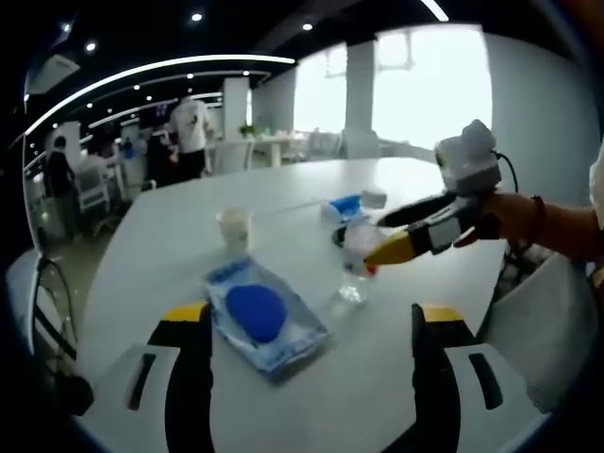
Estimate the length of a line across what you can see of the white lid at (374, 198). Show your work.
Physical span ≈ 3.0 cm
Opposite edges: (360, 198), (386, 198)
Span in the image = 386 − 360 = 26 px
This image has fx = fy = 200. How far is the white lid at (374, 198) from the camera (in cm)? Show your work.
Distance from the camera = focal length × physical span ÷ span in the image = 200 × 3.0 ÷ 26 = 23.1 cm
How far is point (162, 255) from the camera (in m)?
0.360
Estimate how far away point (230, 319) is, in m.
0.240
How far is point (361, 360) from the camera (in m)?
0.198
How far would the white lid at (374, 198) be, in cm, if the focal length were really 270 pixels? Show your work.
Distance from the camera = focal length × physical span ÷ span in the image = 270 × 3.0 ÷ 26 = 31.2 cm
